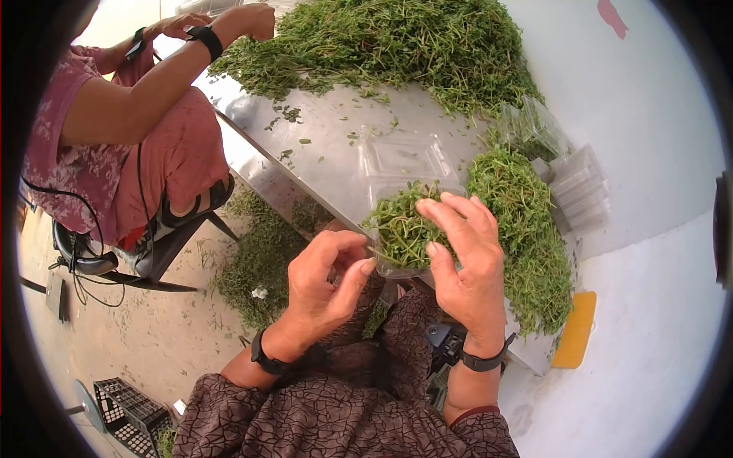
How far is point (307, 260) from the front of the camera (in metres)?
0.198

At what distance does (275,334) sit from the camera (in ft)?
0.718

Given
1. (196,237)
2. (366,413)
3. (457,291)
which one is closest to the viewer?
(457,291)

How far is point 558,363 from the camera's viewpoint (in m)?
0.625

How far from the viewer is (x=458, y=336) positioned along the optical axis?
25.0 centimetres

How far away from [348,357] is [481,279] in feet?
0.937

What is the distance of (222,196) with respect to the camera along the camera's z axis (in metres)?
0.552

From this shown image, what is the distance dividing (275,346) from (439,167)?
0.319 metres

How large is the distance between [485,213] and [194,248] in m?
1.127

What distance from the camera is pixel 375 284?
0.463 metres

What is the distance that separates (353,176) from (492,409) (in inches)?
14.77

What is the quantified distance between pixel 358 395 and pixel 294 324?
0.474 feet

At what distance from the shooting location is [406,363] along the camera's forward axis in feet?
1.340

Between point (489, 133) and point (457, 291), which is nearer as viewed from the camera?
point (457, 291)

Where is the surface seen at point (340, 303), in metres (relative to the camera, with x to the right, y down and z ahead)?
(-0.032, 0.068, 0.208)

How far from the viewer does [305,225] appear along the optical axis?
0.849 meters

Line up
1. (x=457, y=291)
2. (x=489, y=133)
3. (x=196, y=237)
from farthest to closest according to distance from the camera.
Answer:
(x=196, y=237) > (x=489, y=133) > (x=457, y=291)

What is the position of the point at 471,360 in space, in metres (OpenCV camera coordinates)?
(0.111, 0.151, 0.224)

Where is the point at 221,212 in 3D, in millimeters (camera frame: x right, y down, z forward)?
(-716, -80, 922)

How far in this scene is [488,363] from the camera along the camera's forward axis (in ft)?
0.698

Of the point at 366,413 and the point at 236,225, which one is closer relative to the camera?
the point at 366,413

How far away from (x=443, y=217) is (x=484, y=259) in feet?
0.169

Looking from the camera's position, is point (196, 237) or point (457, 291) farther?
point (196, 237)
